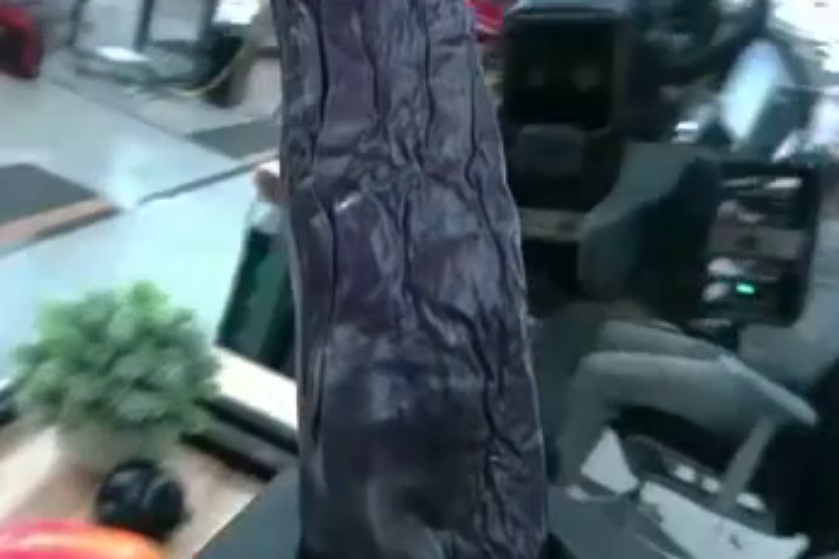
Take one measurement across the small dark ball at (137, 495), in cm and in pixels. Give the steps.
Real span ≈ 6.0 cm
Edges: (100, 484), (185, 511)
Span in the image = √((185 - 100)² + (511 - 484)²) = 89 px
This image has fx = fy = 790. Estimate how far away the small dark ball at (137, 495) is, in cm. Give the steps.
Distance = focal length · real span / span in the image = 790 · 6.0 / 89 = 53.3 cm
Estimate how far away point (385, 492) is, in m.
0.082
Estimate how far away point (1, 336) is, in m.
2.362
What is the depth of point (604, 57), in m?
0.269
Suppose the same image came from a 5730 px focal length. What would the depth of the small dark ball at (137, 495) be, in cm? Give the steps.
Distance = focal length · real span / span in the image = 5730 · 6.0 / 89 = 386.3 cm
